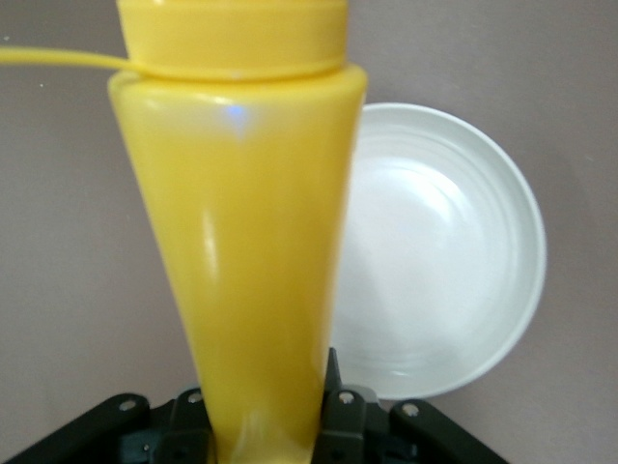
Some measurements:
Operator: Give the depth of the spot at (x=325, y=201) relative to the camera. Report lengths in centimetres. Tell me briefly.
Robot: The camera sees the spot at (x=325, y=201) at a depth of 20.1 centimetres.
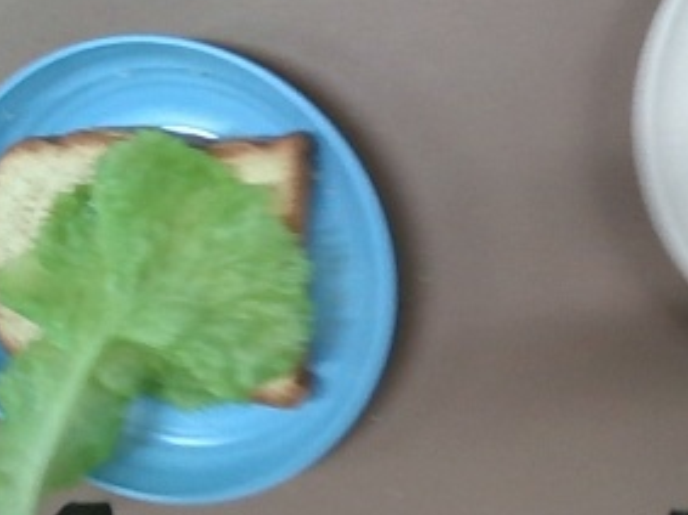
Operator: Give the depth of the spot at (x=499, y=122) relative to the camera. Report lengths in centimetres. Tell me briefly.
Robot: The camera sees the spot at (x=499, y=122) at a depth of 37.2 centimetres.
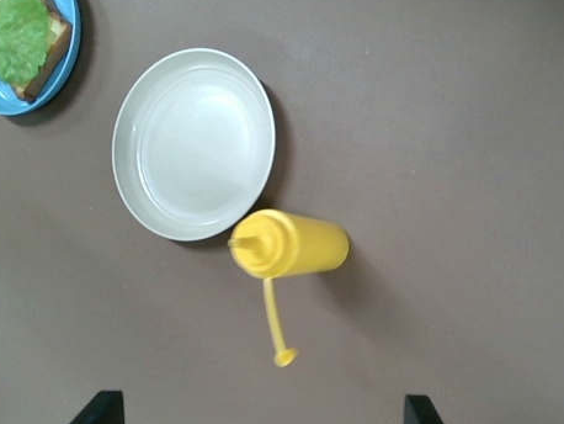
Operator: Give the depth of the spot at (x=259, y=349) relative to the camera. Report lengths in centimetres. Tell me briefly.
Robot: The camera sees the spot at (x=259, y=349) at a depth of 47.8 centimetres.
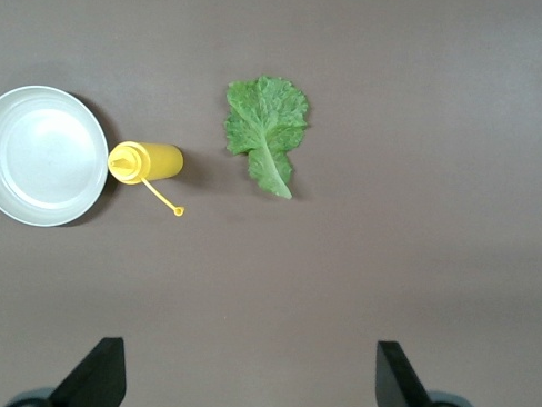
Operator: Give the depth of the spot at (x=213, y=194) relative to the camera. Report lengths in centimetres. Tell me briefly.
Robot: The camera sees the spot at (x=213, y=194) at a depth of 62.4 centimetres.
